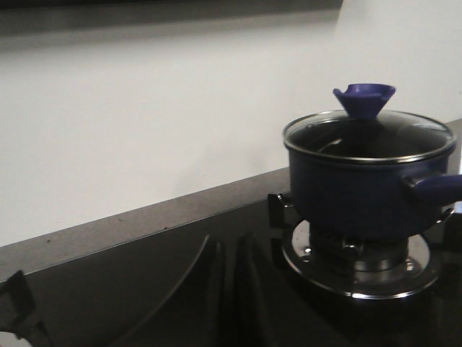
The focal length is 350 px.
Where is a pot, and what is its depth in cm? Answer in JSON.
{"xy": [368, 168], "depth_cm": 30.5}
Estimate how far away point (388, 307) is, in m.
0.337
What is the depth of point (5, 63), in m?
0.441
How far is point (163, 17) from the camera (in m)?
0.505
